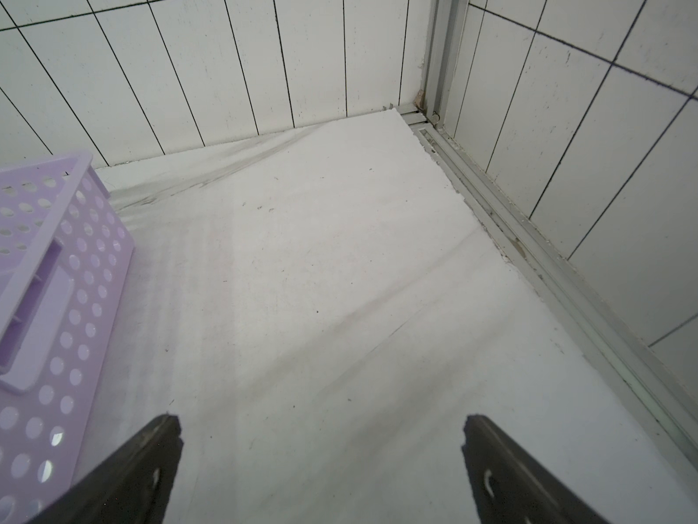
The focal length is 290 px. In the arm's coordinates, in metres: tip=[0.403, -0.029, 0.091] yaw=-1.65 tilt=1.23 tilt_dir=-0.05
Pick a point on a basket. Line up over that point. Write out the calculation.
Basket: at (31, 302)
Where the gripper would land: (338, 480)
Error right in the picture ≈ -0.144 m
Error up in the picture ≈ 0.057 m
Picture right, in the arm's axes = (cos(yaw), sin(yaw)) = (cos(-1.65), sin(-1.65)) = (-0.079, -0.997)
Picture up, in the arm's axes = (-sin(yaw), cos(yaw)) = (0.997, -0.079)
Move = error right × picture right + error up × picture up = -0.144 × (-0.079, -0.997) + 0.057 × (0.997, -0.079) = (0.068, 0.139) m
Goal = tip + move = (0.403, -0.029) + (0.068, 0.139) = (0.471, 0.110) m
Length of the move = √(0.068² + 0.139²) = 0.155 m
Lined up before moving (within 0.02 m)? 0.155 ≥ 0.02, so no
